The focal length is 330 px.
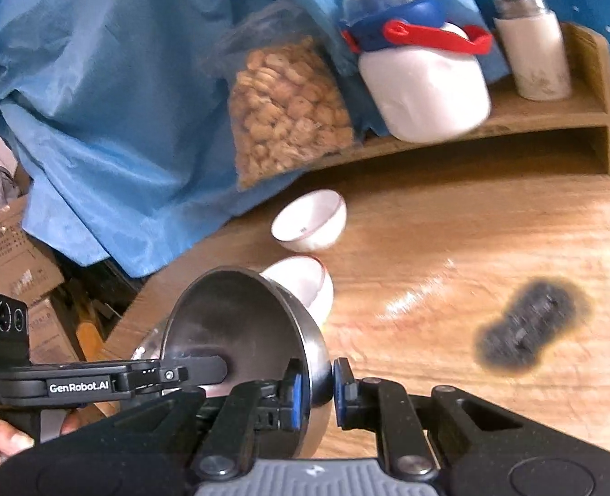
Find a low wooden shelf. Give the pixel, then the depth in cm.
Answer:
(553, 110), 23.8 cm

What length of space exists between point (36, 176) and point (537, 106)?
2.364 feet

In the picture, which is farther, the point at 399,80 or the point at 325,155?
the point at 325,155

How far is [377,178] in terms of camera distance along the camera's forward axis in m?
0.436

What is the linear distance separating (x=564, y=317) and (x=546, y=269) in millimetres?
47

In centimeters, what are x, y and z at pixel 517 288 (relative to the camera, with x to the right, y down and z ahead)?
(15.8, 2.7, 21.2)

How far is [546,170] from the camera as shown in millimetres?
284

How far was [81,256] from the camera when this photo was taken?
488 millimetres

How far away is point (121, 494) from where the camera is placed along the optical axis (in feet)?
0.128

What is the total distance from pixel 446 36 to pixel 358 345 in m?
0.262

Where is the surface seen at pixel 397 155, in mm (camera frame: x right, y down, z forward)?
(131, -135, 459)

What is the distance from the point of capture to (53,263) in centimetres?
53.1

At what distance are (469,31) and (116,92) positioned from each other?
472 millimetres

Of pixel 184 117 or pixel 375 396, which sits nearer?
pixel 375 396

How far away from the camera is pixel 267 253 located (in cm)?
43.4

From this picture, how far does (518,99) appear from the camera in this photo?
27.6 centimetres

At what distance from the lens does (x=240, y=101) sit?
37.1 cm

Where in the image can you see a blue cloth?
(107, 106)

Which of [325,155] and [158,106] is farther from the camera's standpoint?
[158,106]

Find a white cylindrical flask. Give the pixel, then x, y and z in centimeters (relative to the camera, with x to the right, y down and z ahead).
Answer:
(535, 47), at (21.3, -20.0, 22.2)
